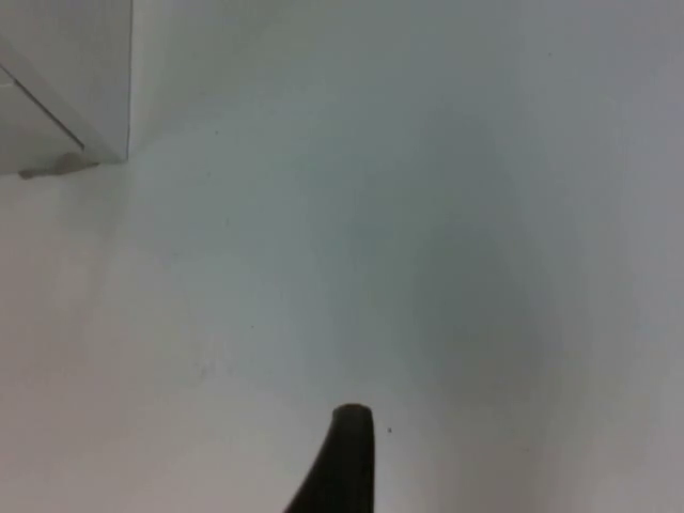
What is the depth value of the point at (628, 137)? Round it. Approx. 0.40 m
What's the extra depth of the point at (583, 31) beyond the point at (480, 444)? Round it. Approx. 0.07 m
How far back from the lens is the point at (189, 57)? Round it. Approx. 0.45 m
